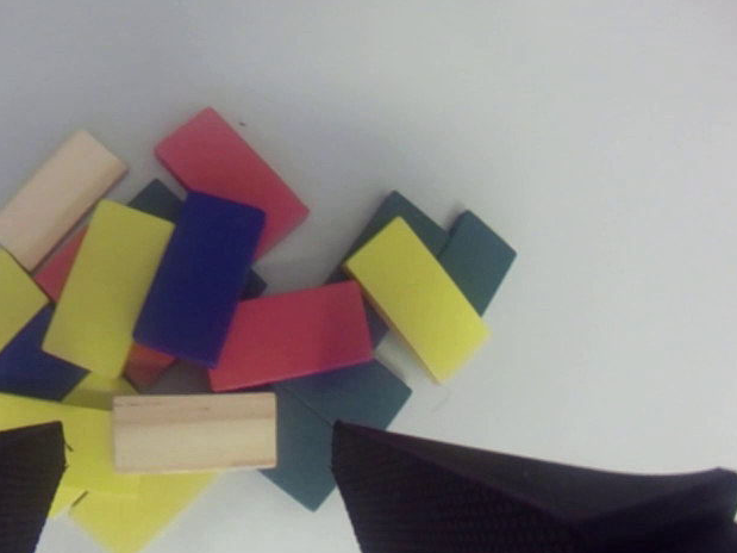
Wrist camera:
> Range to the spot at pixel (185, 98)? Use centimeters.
14.8
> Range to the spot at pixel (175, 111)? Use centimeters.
14.7
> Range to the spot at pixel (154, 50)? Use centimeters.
14.8
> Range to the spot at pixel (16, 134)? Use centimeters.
13.1
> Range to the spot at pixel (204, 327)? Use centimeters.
12.2
